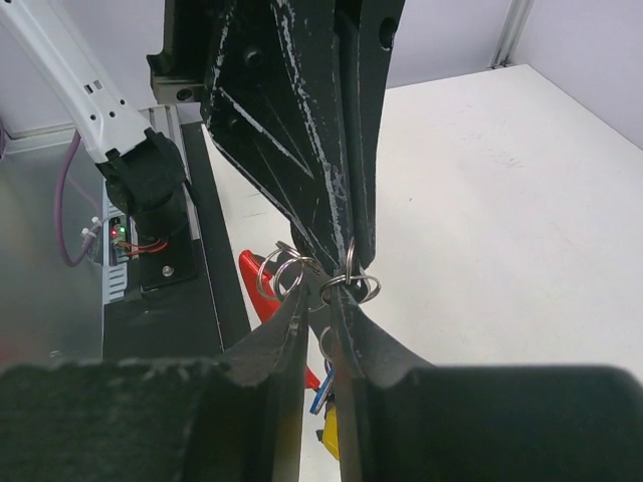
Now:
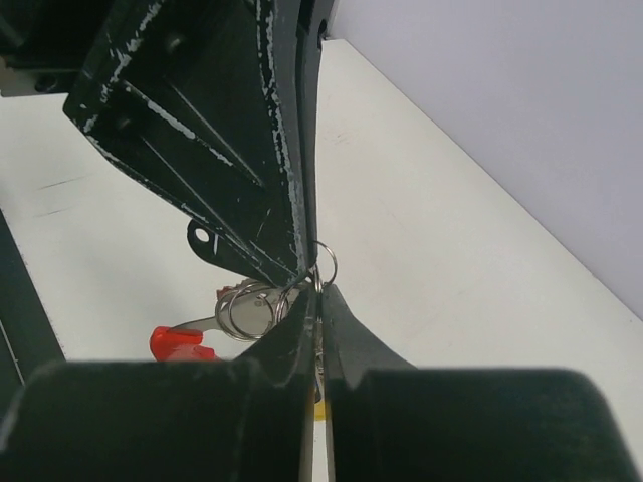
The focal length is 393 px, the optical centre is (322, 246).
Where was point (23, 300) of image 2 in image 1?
[228, 279]
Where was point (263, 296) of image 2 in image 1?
moved
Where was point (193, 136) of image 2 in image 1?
moved
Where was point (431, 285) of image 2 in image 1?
[614, 322]
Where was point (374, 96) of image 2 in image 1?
[557, 119]
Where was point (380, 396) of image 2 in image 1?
on the gripper
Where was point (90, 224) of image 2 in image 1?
[280, 226]
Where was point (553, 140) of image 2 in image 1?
out of view
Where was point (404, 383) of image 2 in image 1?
on the gripper
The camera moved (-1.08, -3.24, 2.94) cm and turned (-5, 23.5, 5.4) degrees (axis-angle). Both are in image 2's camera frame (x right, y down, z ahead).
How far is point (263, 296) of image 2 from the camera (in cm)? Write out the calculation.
In image 1: it moved, so can't triangulate
Depth by eye ≈ 15.9 cm
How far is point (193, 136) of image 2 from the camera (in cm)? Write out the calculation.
In image 1: it moved, so can't triangulate
Depth by eye ≈ 11.6 cm
